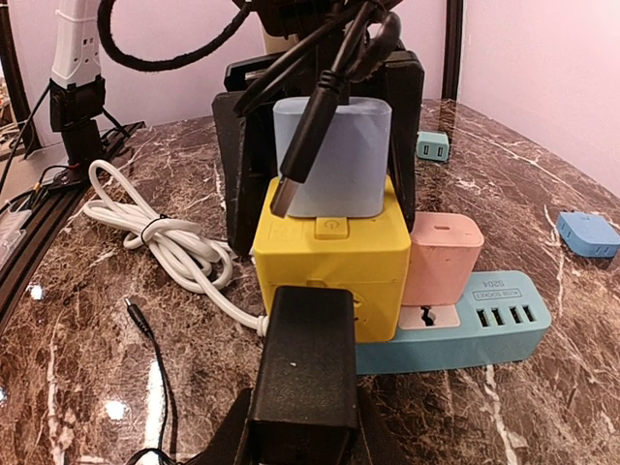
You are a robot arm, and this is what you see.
1. Which one is closer to the lens, the point at [292, 226] or the point at [478, 395], in this image?
The point at [292, 226]
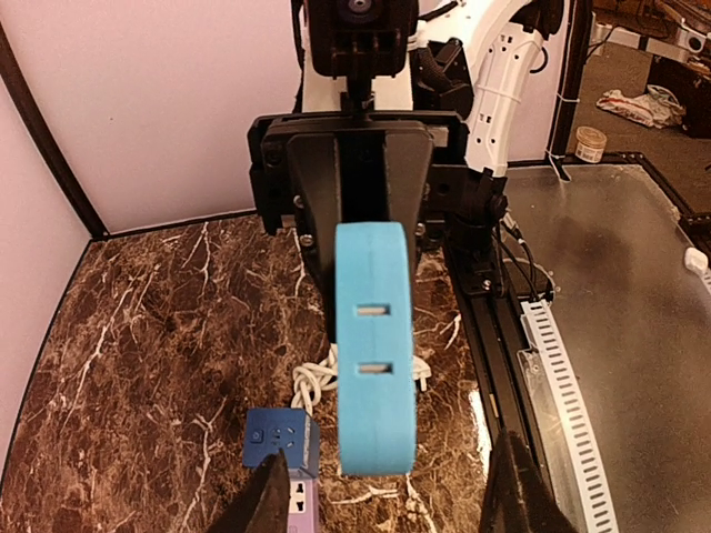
2. Which one is closer to the lens, the point at [122, 289] or the point at [357, 280], in this image?
The point at [357, 280]
